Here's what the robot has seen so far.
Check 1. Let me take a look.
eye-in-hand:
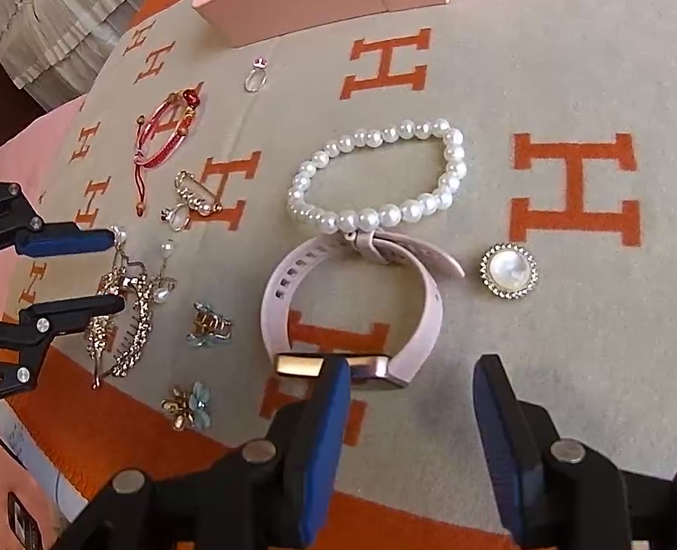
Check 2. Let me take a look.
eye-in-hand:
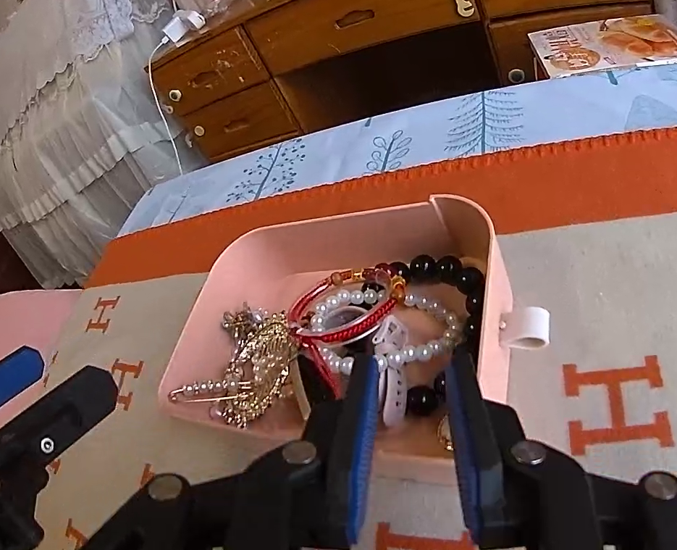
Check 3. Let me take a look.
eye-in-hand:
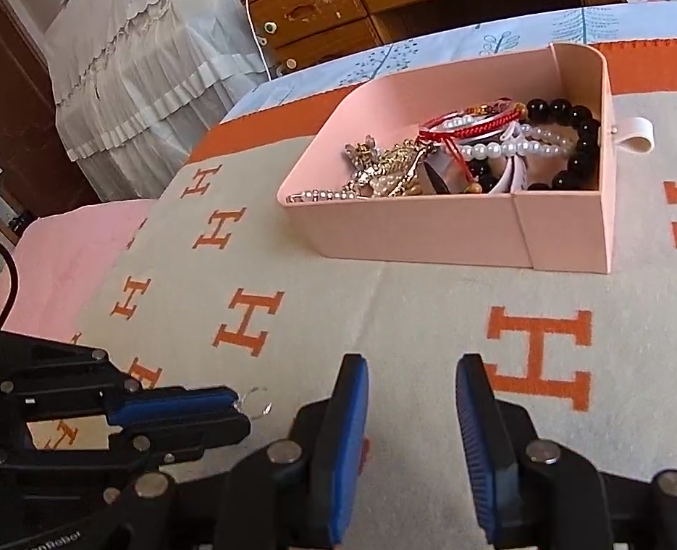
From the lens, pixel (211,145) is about 50.8 centimeters away.
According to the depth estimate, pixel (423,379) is 18.7 centimeters from the camera.
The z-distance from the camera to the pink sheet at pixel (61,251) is 106.9 centimeters.
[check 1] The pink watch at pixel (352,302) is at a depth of 16.7 centimeters.
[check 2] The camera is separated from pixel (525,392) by 18.5 centimeters.
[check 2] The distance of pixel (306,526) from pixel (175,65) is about 114.7 centimeters.
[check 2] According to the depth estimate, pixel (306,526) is 7.0 centimeters from the camera.
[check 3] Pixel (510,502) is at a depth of 6.8 centimeters.
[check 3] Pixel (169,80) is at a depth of 127.6 centimeters.
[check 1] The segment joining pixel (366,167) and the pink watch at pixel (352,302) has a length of 6.0 centimeters.
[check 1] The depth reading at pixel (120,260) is 26.7 centimeters.
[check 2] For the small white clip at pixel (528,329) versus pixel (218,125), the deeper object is pixel (218,125).
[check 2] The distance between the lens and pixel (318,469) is 7.9 centimeters.
